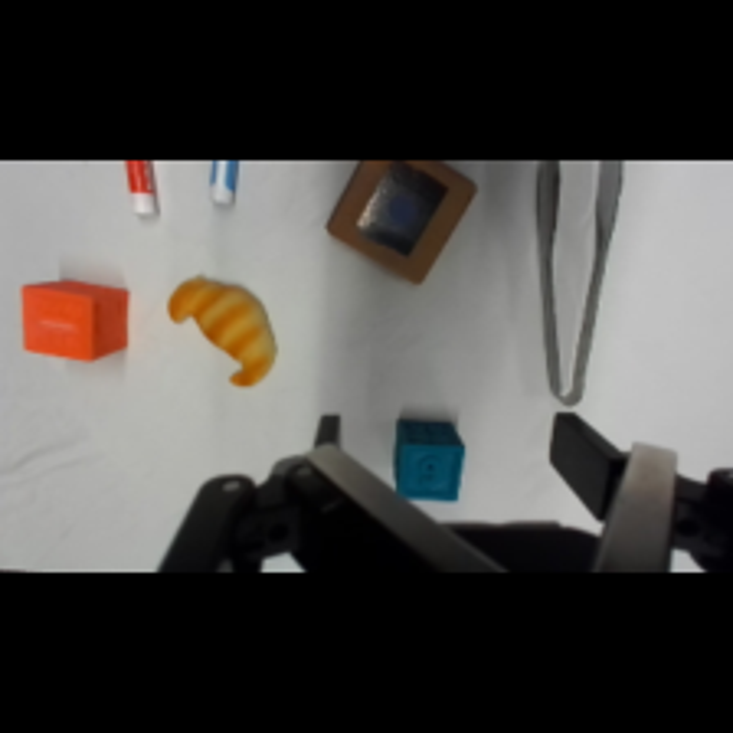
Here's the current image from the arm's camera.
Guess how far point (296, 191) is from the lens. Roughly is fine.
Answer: 34 centimeters
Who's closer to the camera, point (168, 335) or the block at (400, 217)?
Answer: The block at (400, 217)
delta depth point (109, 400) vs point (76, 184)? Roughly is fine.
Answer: 5 centimeters
